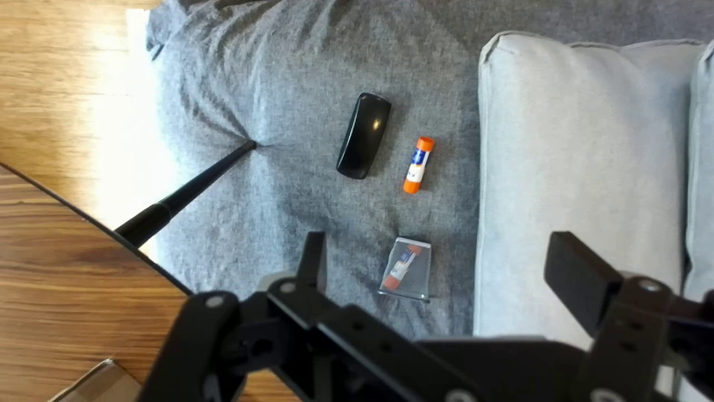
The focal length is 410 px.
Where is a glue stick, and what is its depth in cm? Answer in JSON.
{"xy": [425, 144], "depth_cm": 71.7}
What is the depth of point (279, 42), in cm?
77.1
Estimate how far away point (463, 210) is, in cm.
76.9
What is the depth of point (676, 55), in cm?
58.6
